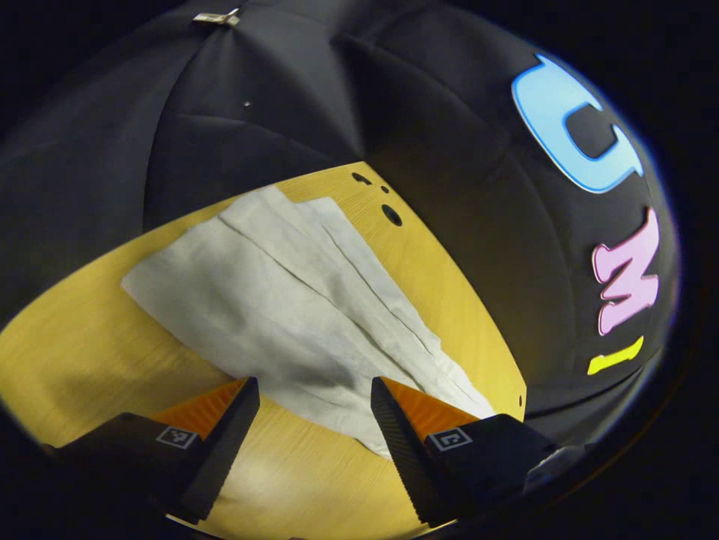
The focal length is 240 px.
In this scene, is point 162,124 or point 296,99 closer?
point 162,124

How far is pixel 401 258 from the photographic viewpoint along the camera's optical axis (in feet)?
1.225

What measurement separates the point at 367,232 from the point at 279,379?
25.4 centimetres

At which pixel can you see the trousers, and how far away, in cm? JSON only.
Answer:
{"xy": [281, 300], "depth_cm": 17.0}

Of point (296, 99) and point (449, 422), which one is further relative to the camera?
point (296, 99)

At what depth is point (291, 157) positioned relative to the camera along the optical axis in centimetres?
51.2

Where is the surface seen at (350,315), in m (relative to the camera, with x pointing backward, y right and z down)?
(-0.216, -0.007, 0.047)

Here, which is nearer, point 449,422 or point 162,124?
point 449,422

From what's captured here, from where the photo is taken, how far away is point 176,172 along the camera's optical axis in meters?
0.375

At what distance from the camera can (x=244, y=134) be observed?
414 millimetres

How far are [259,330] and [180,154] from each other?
0.499m

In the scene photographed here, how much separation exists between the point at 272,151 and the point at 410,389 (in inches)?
22.95

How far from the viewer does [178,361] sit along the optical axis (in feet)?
0.324

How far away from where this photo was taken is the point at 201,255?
0.454ft

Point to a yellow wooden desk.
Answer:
(85, 352)

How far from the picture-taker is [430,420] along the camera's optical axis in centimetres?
8.2

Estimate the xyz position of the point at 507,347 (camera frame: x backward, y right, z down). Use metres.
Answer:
(-0.684, 0.531, 0.294)

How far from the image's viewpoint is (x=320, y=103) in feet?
1.370

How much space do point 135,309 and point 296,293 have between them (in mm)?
121
